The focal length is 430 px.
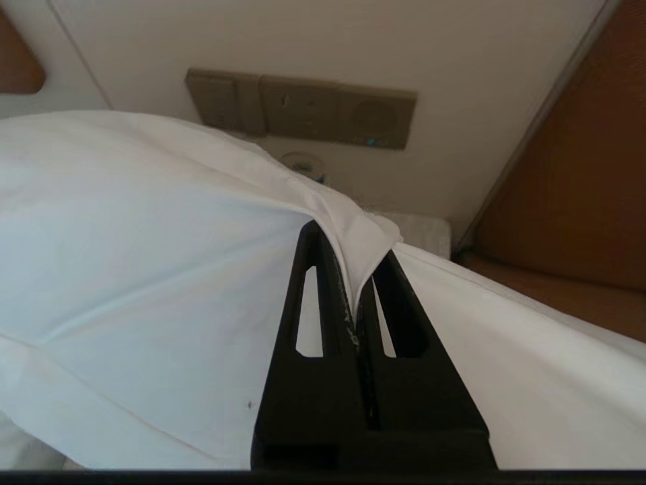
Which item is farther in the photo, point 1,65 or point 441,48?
point 1,65

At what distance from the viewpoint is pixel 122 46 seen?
1.573 ft

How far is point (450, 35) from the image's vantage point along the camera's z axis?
0.41 m

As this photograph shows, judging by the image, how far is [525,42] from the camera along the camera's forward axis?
1.309ft

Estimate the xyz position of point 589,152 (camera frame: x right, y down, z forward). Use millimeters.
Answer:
(280, -95, 461)

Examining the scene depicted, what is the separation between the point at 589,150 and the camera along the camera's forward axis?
1.506 ft

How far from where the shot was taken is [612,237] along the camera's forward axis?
58.4cm

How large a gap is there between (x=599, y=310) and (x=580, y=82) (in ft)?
1.47

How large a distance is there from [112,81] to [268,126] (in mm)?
201

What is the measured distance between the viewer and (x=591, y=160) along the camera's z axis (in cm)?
46.9

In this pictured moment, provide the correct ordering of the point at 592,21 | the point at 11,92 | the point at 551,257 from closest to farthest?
1. the point at 592,21
2. the point at 11,92
3. the point at 551,257

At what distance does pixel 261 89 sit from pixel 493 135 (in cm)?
27.6

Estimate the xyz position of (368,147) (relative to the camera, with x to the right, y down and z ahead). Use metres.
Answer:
(0.059, -0.124, 0.568)

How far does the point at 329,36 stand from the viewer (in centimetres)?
42.6

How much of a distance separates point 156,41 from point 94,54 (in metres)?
0.09

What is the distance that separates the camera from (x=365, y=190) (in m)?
0.67

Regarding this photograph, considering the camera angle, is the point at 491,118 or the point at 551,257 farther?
the point at 551,257

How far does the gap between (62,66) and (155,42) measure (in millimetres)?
145

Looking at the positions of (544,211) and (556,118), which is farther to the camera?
(544,211)

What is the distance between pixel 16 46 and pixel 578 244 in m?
0.76

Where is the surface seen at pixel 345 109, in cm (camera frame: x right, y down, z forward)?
(2.6, -15.5, 50.7)

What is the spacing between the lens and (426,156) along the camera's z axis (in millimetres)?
566

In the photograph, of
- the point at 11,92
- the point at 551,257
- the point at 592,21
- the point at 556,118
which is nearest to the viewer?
the point at 592,21
